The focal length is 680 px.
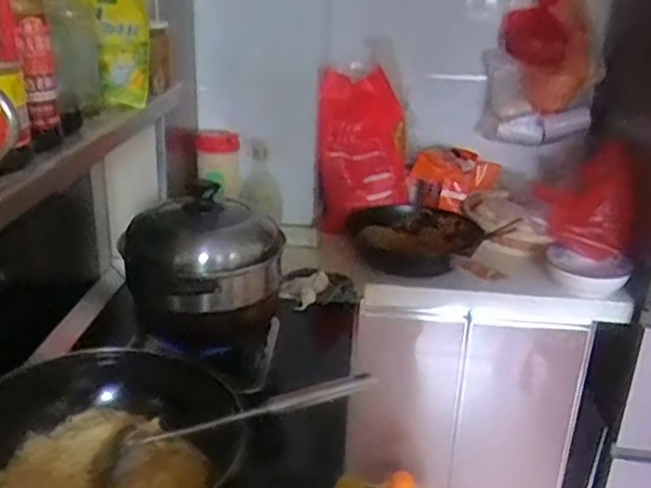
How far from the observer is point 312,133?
5.996ft

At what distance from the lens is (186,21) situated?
152.6cm

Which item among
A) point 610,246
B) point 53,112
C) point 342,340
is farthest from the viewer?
point 610,246

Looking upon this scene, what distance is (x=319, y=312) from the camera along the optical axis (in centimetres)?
142.1

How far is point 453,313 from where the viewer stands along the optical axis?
1556 millimetres

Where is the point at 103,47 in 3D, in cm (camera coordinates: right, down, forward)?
(-34.5, -30.5, 105.7)

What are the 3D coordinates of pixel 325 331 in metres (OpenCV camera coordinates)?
(-0.001, 0.184, 1.424)

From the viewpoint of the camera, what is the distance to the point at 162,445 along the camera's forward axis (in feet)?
2.769

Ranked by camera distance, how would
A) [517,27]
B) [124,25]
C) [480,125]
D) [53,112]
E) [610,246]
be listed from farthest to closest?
[480,125] → [517,27] → [610,246] → [124,25] → [53,112]

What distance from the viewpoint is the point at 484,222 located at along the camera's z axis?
5.794 ft

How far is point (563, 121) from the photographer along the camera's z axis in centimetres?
199.2

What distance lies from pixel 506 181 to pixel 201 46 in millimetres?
944

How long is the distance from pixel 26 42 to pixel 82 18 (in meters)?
0.235

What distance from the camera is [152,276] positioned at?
3.491 ft

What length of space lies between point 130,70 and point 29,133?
13.47 inches

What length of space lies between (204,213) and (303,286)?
380 mm

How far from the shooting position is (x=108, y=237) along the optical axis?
1.431 m

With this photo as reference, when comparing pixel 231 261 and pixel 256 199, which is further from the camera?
pixel 256 199

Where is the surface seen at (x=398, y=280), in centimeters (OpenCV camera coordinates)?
(16.3, 8.2, 150.7)

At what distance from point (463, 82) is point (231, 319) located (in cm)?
143.7

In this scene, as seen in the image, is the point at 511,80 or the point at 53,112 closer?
the point at 53,112

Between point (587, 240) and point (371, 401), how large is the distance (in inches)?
32.49
